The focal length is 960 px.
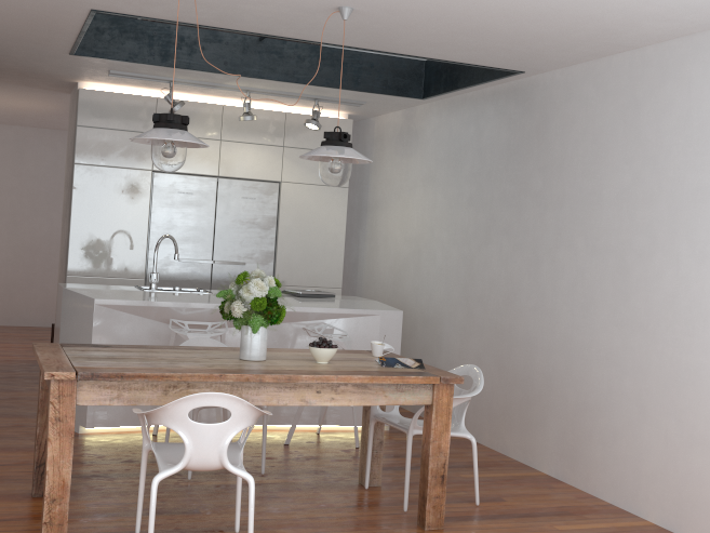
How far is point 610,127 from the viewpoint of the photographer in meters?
5.46

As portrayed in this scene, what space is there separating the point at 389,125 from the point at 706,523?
15.8 feet

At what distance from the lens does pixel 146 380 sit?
13.2ft

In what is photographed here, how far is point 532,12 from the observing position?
4.62m

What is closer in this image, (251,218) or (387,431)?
(387,431)

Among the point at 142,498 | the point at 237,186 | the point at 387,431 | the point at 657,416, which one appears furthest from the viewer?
the point at 237,186

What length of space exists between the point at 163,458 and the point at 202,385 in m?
0.35

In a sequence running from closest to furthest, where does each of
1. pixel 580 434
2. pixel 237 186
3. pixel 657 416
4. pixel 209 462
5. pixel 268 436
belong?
pixel 209 462
pixel 657 416
pixel 580 434
pixel 268 436
pixel 237 186

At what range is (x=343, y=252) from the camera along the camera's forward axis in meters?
8.68

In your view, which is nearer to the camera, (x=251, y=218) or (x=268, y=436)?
(x=268, y=436)

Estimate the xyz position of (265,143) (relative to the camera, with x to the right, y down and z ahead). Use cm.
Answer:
(-79, -108, 837)

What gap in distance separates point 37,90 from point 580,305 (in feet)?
17.8

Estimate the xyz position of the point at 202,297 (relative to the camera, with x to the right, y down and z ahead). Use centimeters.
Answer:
(-104, 21, 656)

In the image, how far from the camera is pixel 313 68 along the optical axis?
7.21m

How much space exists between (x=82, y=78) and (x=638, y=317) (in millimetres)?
4838

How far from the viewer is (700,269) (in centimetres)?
471

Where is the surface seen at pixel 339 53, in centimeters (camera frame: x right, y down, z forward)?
(-12, -163, 728)

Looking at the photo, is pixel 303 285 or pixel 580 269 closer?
pixel 580 269

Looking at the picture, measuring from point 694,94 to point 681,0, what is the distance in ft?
2.31

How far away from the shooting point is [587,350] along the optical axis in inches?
219

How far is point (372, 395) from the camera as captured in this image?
14.6 ft

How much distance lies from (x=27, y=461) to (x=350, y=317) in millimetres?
2346

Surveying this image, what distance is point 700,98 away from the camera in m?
4.76
